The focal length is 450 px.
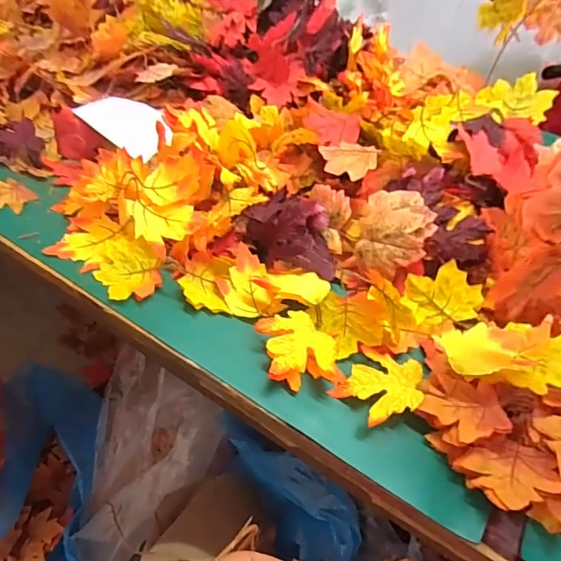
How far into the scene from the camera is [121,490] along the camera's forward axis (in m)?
0.70

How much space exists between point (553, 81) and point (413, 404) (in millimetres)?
1293

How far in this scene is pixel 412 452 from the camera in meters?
0.46

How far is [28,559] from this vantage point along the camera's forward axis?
671 mm

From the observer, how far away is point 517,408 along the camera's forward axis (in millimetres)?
467

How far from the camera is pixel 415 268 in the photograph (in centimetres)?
61.5

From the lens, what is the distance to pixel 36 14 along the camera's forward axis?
104.2cm

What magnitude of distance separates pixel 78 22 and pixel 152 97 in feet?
0.69

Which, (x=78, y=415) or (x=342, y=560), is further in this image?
(x=78, y=415)

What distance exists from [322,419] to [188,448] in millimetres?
336

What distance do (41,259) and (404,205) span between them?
18.25 inches

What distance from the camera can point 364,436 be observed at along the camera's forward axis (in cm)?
46.5

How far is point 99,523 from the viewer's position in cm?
67.9

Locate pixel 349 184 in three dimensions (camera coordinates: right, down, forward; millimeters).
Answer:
(87, -125, 661)

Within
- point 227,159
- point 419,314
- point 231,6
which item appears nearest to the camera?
point 419,314

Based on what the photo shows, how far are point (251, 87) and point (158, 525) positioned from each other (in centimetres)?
71.3

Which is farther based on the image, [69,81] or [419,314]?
[69,81]

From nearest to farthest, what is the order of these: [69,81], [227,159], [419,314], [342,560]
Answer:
[342,560] → [419,314] → [227,159] → [69,81]

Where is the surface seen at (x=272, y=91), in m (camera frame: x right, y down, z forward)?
(-0.022, -0.308, 0.805)

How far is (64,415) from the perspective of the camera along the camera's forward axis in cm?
85.9

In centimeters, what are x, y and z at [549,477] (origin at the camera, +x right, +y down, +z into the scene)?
(23.6, 17.9, 42.4)

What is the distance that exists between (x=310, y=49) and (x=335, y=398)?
0.64m
